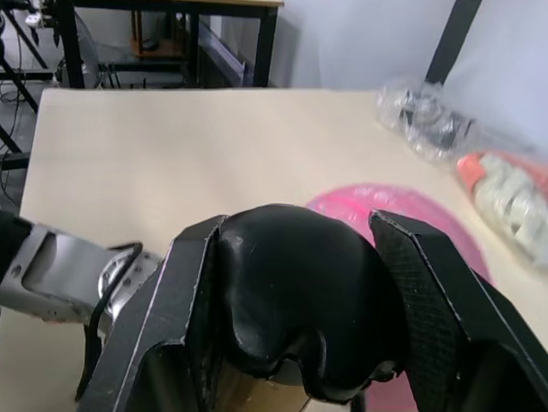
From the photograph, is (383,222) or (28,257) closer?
(383,222)

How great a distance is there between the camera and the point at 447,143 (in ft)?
2.227

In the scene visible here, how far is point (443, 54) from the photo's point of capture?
3.091 feet

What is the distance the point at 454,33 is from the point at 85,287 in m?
0.982

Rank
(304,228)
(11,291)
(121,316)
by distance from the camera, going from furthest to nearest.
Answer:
1. (11,291)
2. (304,228)
3. (121,316)

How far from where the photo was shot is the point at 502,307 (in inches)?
2.47

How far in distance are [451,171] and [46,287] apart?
0.634m

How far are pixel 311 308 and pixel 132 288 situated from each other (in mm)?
230

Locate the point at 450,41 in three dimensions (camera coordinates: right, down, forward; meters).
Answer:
(0.429, -0.400, 0.924)

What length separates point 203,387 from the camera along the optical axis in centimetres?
6.1

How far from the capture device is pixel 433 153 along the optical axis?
0.680 m

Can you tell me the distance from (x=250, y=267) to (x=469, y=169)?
2.052 feet

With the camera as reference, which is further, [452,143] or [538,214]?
[452,143]

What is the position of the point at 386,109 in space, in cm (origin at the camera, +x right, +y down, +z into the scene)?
(23.0, -19.8, 78.3)

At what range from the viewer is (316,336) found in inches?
2.63

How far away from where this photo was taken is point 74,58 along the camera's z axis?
1.330 meters

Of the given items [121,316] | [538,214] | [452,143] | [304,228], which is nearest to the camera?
[121,316]

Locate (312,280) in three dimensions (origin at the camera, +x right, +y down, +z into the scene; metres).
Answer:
(0.007, 0.014, 0.072)

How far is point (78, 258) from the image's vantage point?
0.274 meters

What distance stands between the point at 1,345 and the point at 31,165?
11.13 inches

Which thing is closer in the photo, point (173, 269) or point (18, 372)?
point (173, 269)

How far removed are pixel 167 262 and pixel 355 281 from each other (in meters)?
0.036

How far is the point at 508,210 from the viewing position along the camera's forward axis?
521mm
